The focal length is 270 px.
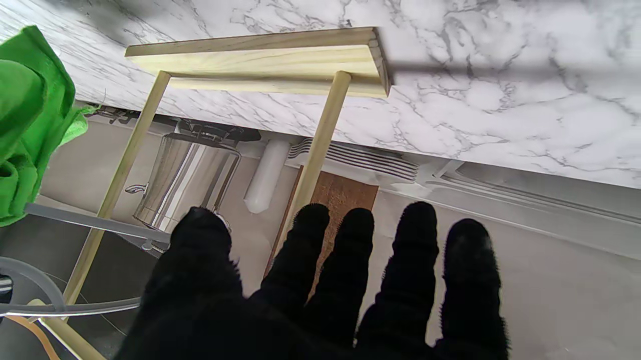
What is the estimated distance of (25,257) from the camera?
0.738 m

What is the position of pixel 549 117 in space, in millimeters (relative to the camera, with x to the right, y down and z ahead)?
(214, -68, 246)

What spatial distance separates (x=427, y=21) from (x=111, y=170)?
833 mm

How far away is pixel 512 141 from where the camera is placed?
0.313m

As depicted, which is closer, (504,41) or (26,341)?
(504,41)

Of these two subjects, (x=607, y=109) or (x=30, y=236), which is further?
(x=30, y=236)

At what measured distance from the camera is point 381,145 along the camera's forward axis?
46.2 centimetres

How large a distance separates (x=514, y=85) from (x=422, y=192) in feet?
0.869

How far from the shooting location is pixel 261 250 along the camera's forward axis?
1.758 feet

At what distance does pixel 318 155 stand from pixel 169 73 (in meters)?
0.262

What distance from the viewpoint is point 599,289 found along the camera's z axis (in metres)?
0.378

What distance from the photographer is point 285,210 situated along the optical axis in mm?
546

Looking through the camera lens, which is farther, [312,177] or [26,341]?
[26,341]

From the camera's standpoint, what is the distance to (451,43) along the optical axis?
0.194 m

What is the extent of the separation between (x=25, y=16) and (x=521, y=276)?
30.43 inches

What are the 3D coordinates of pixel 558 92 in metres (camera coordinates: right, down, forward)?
(0.192, -0.078, 0.213)

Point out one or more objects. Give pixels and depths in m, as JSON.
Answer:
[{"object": "towel", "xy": [25, 120], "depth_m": 0.240}]

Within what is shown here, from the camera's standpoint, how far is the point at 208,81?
35.7 cm
